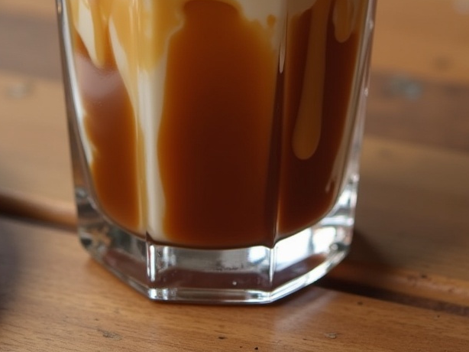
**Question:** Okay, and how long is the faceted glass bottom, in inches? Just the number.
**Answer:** 2.3

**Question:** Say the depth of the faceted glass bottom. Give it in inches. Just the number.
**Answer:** 15.3

